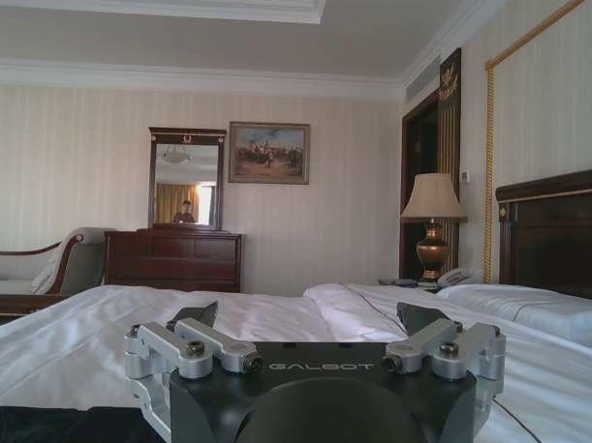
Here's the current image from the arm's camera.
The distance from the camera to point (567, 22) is 6 feet.
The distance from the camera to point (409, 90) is 12 feet.
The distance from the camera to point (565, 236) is 5 feet.
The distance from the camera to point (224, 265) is 11 feet.
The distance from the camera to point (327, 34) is 10 feet.
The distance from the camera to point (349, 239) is 12 feet.
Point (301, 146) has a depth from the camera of 12 feet.
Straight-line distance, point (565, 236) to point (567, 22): 3 feet.
